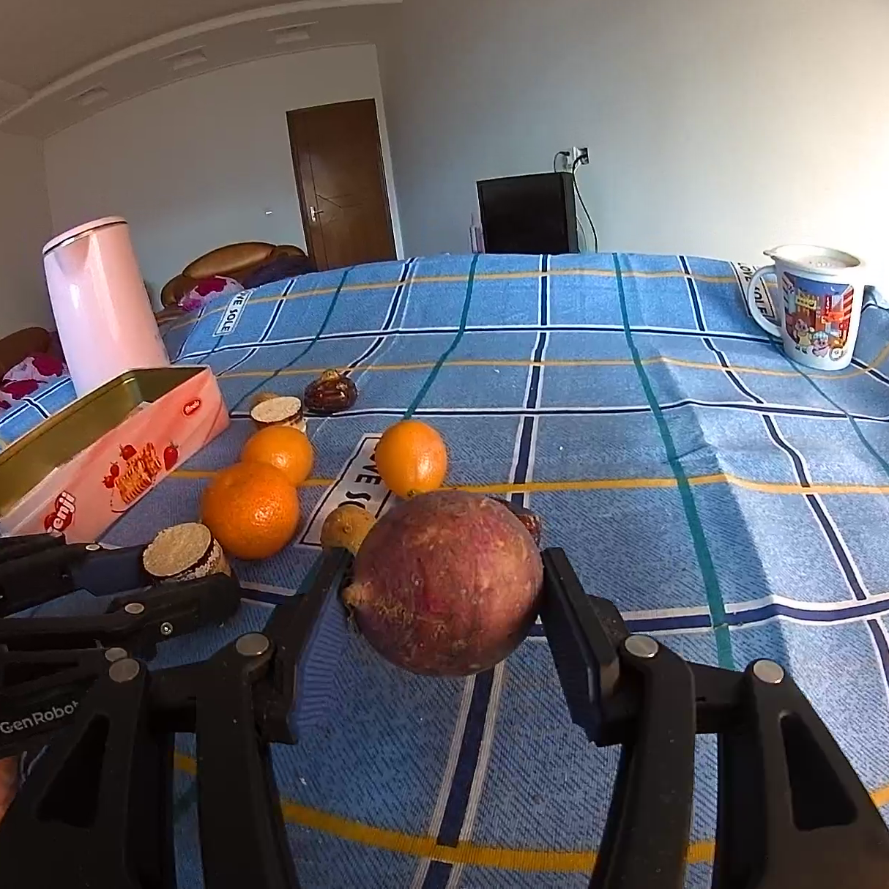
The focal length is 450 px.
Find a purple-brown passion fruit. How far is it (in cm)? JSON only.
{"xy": [449, 582], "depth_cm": 9.2}
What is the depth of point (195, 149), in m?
3.07
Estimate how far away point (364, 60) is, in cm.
320.7
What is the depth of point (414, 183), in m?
3.39
